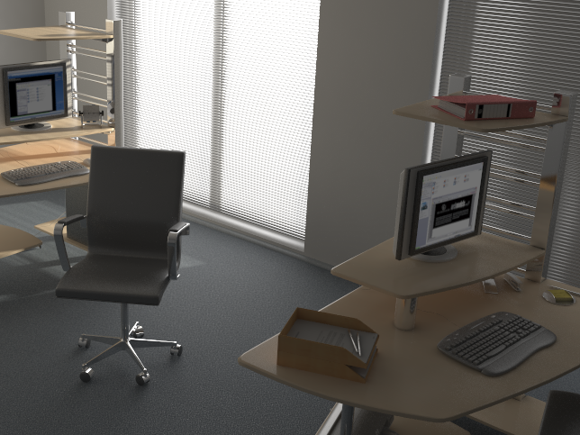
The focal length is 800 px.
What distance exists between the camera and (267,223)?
568 cm

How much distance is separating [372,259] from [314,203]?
80.8 inches

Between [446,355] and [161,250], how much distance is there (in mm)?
1756

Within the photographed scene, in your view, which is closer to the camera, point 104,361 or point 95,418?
point 95,418

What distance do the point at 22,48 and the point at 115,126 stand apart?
6.51ft

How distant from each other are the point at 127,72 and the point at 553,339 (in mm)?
4204

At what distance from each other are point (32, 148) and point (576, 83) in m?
3.26

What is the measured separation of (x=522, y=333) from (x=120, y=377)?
1979 mm

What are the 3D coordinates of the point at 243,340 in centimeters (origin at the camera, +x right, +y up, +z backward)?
(-25, -67, -438)

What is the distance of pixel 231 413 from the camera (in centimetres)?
374

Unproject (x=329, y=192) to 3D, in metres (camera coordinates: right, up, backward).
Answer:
(0.25, 0.16, -5.20)

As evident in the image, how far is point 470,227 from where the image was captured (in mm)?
3393

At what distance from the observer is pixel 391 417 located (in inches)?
126

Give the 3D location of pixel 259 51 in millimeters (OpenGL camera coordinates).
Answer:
(-204, 1116, -5338)

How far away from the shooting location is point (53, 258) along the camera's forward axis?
525cm

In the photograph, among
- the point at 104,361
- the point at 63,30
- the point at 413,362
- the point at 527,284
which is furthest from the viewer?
the point at 63,30

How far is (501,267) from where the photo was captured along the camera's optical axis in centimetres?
327

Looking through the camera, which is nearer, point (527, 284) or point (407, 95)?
point (527, 284)

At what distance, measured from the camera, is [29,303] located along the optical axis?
4.63 metres

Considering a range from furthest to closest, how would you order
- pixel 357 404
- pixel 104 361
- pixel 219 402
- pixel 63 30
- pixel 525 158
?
pixel 63 30, pixel 525 158, pixel 104 361, pixel 219 402, pixel 357 404

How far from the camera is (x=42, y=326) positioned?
4394mm

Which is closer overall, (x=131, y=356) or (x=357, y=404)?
(x=357, y=404)

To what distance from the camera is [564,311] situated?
10.8 feet
